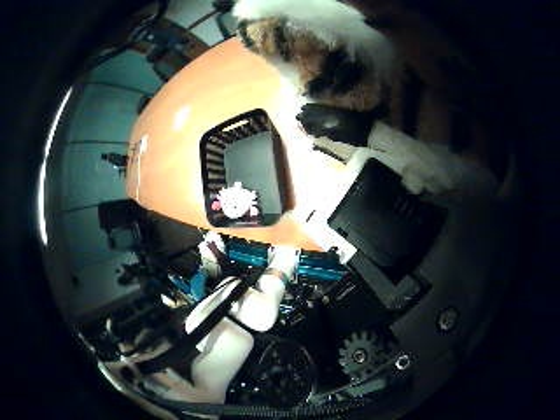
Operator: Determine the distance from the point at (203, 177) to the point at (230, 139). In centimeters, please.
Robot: About 19.8 centimeters.
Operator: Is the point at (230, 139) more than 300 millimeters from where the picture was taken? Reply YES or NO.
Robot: YES.
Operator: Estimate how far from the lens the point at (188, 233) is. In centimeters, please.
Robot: 191.6 centimeters, roughly.
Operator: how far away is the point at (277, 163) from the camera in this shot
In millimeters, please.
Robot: It's about 362 millimeters away.
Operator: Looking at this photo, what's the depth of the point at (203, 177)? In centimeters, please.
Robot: It's 44.0 centimeters away.
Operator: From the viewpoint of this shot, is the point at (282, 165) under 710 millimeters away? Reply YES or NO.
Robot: YES.
